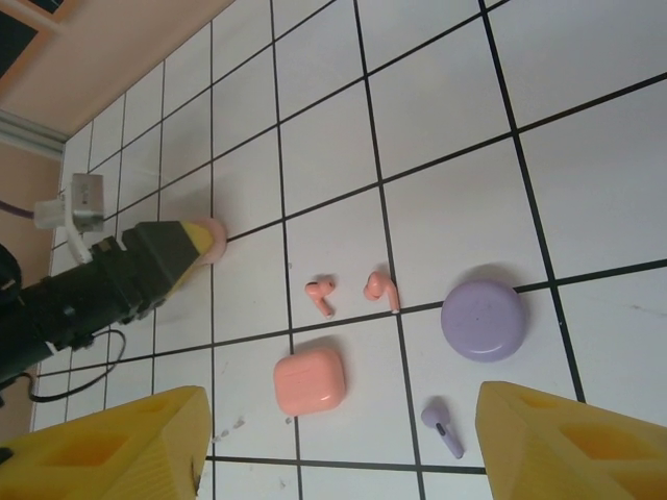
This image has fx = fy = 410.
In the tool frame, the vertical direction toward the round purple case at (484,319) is down.
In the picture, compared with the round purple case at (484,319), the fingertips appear lower.
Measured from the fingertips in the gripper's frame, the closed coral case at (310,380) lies 0.8 in left, 5.6 in down and 6.3 in forward.
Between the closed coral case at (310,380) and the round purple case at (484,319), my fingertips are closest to the round purple case.
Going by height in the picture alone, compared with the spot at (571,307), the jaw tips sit lower.
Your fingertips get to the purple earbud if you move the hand 2.5 in right, 5.2 in down and 4.2 in forward.
